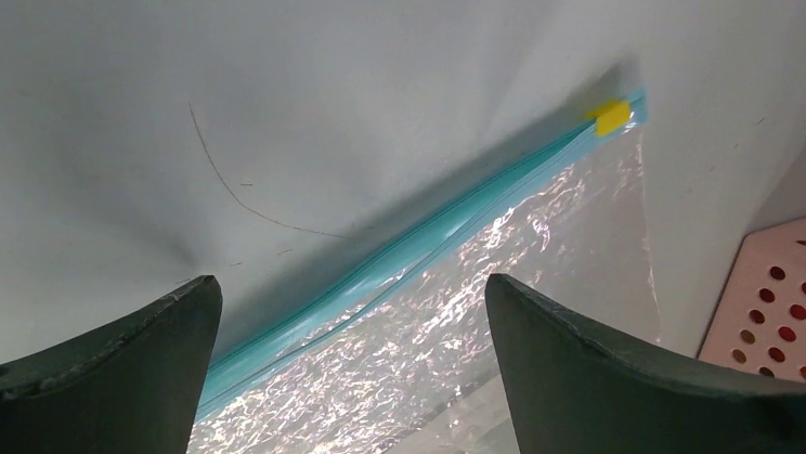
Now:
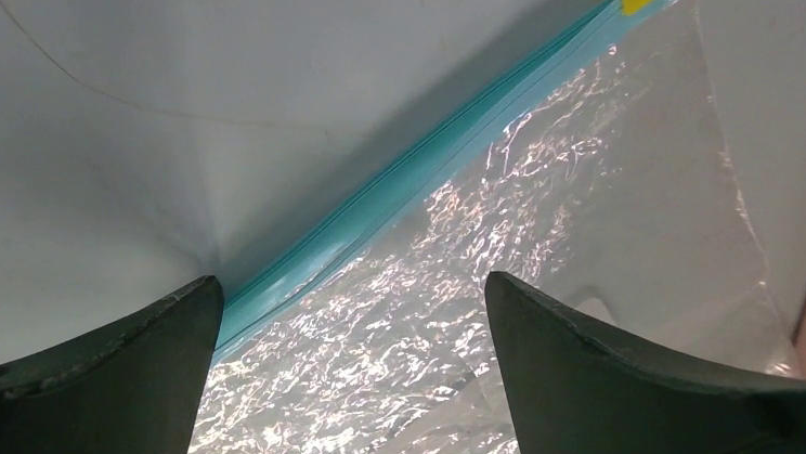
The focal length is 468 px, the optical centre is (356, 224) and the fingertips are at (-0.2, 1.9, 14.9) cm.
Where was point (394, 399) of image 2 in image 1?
[377, 429]
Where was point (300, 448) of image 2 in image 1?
out of view
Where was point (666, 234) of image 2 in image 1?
[600, 296]
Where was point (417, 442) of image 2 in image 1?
out of view
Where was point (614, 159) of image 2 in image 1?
[575, 240]
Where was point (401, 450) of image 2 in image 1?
out of view
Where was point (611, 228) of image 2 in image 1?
[563, 288]
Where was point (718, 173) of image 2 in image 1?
[640, 256]
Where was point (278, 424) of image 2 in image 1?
[278, 450]
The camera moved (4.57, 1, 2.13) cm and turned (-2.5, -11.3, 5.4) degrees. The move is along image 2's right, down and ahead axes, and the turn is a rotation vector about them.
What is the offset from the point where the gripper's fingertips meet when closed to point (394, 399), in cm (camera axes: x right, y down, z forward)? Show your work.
In image 1: (377, 429)
Lens distortion: small
Without the rotation = (377, 429) rotated by (2.5, 11.3, -5.4) degrees = (489, 404)
Disparity in x = 489 - 394 = 95 px
Pixels from centre = 489 - 356 = 133 px
Depth = (focal length * move right - pixels from centre * move ahead) / disparity = (468 * 4.57 - 133 * 2.13) / 95 = (2138.76 - 283.29) / 95 = 1855.47 / 95 = 19.5 cm
Right of the camera = (x - centre x) * depth / focal length = (394 - 356) * 19.5 / 468 = 1.6 cm
Down from the camera = (y - centre y) * depth / focal length = (399 - 224) * 19.5 / 468 = 7.3 cm
Offset = (right, down, depth) - fingertips = (1.6, 7.3, 19.5) - (-0.2, 1.9, 14.9) = (1.8, 5.4, 4.6) cm
Between the fingers? no
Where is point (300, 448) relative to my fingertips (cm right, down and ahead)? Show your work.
In image 1: out of view, so can't triangulate
Depth: about 18.7 cm
Right of the camera = (x - centre x) * depth / focal length = (300 - 356) * 18.7 / 468 = -2.2 cm
Down from the camera = (y - centre y) * depth / focal length = (448 - 224) * 18.7 / 468 = 9.0 cm
Offset = (right, down, depth) - fingertips = (-2.2, 9.0, 18.7) - (-0.2, 1.9, 14.9) = (-2.0, 7.1, 3.8) cm
Between the fingers? no
